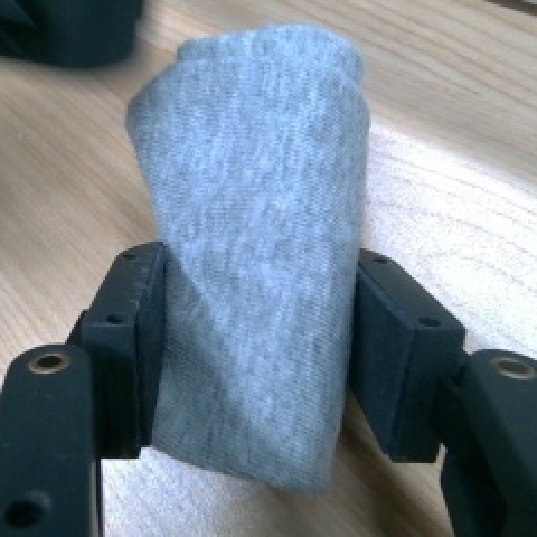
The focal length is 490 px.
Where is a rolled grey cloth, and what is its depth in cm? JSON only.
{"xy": [256, 224], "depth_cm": 8.3}
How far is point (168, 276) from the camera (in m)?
0.090
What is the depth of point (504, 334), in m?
0.099
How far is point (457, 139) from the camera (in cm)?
11.9
